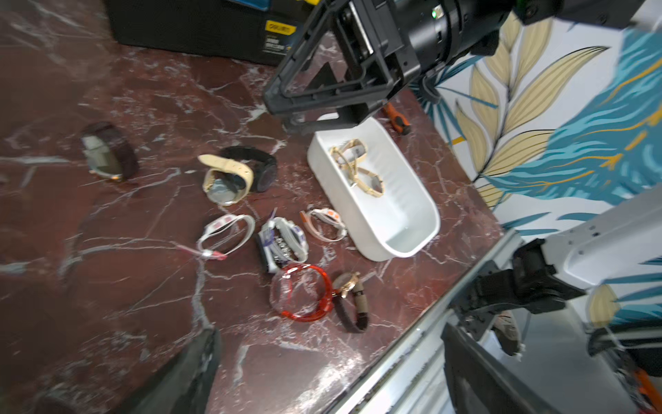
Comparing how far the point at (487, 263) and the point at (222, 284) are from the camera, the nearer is the point at (222, 284).
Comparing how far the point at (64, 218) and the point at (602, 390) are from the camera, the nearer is the point at (64, 218).
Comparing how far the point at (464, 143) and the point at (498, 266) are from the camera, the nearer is the point at (498, 266).
